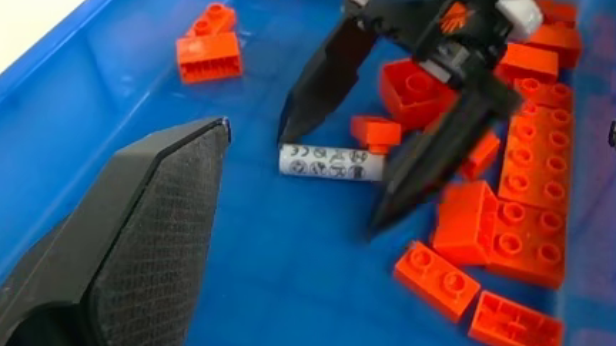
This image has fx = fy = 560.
The overall length of the orange brick at (x=422, y=271) works out to 30 millimeters.
For the orange brick at (x=422, y=271), the width is 16 millimeters.
Relative to the camera, the blue bin at (x=305, y=328) sits at a depth of 208 millimeters.
The distance between the camera and the orange brick at (x=422, y=271) comes out to 211 millimeters.
